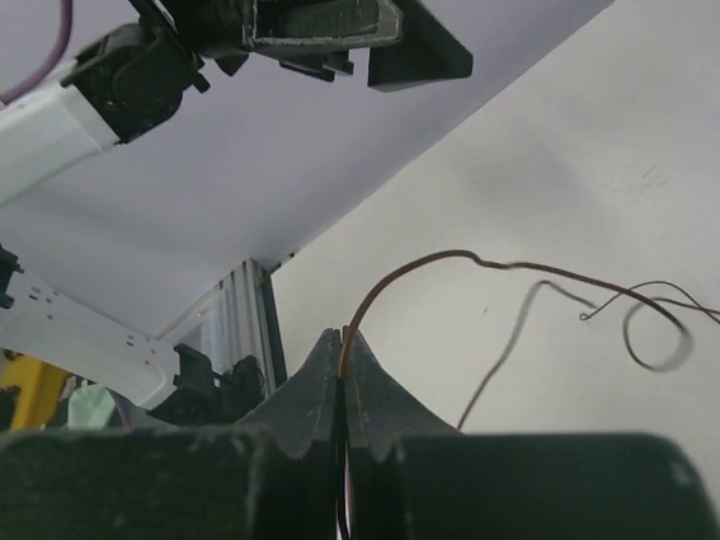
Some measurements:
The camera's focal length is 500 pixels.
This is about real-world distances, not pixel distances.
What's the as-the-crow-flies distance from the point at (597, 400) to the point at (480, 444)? approximately 17.0 inches
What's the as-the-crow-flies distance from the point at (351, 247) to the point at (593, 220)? approximately 13.0 inches
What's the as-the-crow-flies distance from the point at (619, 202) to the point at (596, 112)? approximately 5.3 inches
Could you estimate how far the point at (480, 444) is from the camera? approximately 1.3 inches
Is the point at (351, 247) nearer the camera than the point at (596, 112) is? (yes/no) no
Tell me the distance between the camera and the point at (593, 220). approximately 19.6 inches
